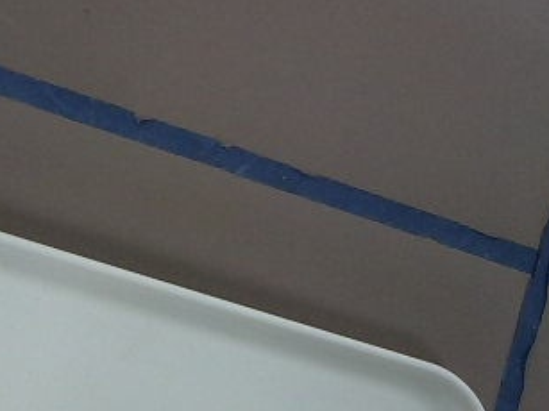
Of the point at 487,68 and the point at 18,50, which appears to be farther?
the point at 487,68

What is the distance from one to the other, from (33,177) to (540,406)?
208mm

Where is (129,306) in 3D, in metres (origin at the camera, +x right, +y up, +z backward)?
(-0.050, -0.035, -0.296)

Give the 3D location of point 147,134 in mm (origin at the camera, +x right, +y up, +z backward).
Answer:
(-46, 26, -301)

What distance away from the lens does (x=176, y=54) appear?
0.304 meters

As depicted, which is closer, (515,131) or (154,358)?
(154,358)

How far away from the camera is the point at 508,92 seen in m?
0.324

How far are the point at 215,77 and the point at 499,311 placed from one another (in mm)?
141

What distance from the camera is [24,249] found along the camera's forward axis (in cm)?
28.5

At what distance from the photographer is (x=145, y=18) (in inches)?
11.90

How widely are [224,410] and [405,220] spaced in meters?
0.096

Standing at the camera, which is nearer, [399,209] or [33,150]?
[33,150]

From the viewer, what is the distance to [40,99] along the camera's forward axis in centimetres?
29.6

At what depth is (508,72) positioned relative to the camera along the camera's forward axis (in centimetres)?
32.4

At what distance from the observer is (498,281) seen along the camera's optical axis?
32.1 cm

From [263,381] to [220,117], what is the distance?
0.318ft

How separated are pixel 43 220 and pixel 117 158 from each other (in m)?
0.033

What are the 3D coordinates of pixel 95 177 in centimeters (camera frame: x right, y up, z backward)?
(-6.3, 1.0, -29.8)

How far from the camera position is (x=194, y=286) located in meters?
0.302

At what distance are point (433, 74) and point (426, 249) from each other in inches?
2.68

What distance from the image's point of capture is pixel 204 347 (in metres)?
0.300
